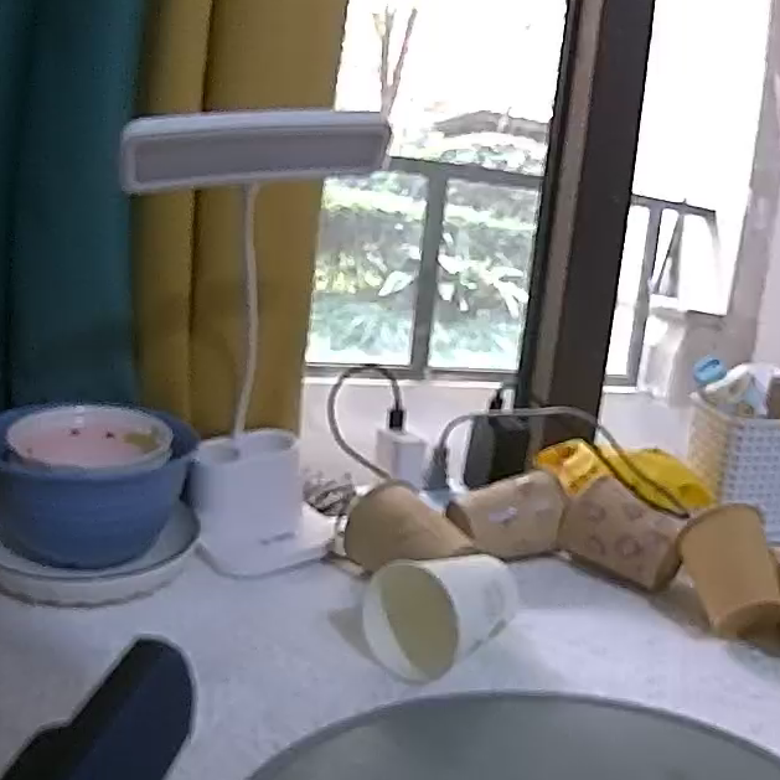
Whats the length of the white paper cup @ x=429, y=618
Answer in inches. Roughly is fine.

About 4 in.

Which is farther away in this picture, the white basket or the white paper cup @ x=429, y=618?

The white basket.

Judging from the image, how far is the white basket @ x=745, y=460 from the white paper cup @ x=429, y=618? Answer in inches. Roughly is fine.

About 15 in.

